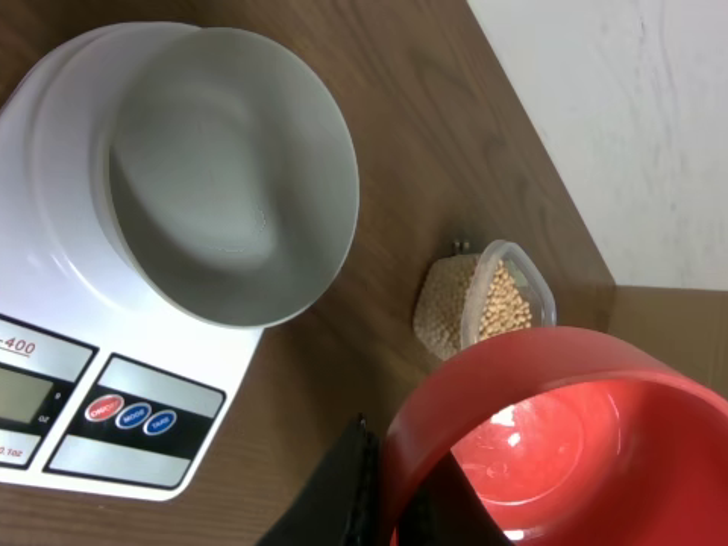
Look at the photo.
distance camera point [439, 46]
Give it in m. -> Approximately 0.437 meters.
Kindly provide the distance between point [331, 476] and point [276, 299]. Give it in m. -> Approximately 0.169 meters.
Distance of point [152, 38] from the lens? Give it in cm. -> Approximately 21.6 centimeters.
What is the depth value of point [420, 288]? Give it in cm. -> Approximately 44.4 centimeters.
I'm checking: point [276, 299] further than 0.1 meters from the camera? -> Yes.
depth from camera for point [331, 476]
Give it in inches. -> Approximately 2.7 inches.
